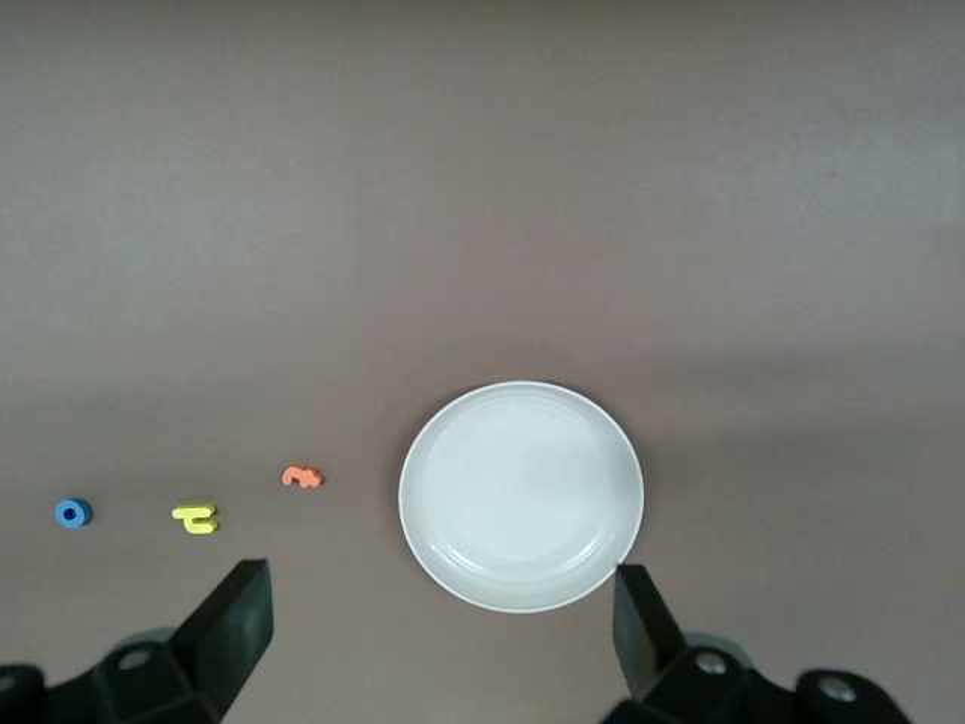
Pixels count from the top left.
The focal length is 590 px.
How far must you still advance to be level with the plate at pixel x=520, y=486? 31.9 centimeters
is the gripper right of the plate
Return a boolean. False
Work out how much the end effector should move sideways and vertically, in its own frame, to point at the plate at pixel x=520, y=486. 4.3 centimeters to the right, then 8.0 centimeters down
